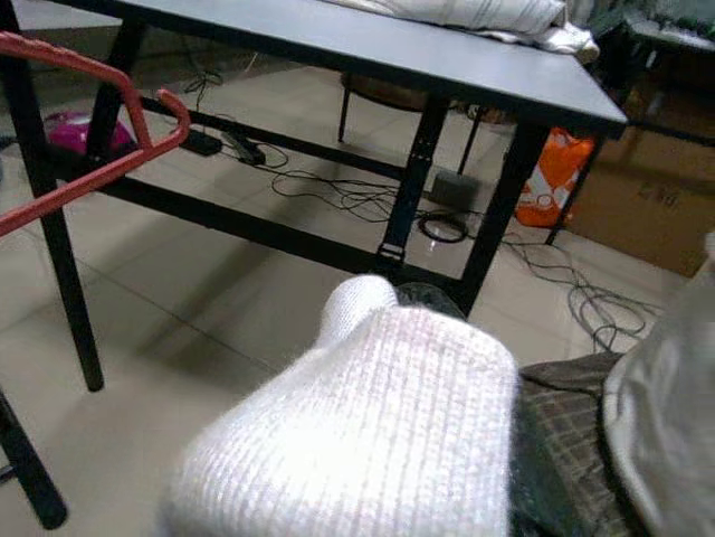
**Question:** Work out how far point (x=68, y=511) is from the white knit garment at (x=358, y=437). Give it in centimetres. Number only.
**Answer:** 80.8

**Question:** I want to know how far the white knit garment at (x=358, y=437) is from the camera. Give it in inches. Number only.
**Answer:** 1.7

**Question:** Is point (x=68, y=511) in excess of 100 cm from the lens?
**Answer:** No.

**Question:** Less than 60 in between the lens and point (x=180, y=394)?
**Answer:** Yes.

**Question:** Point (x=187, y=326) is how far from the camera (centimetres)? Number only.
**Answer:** 95.8

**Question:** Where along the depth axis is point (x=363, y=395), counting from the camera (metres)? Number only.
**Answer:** 0.046

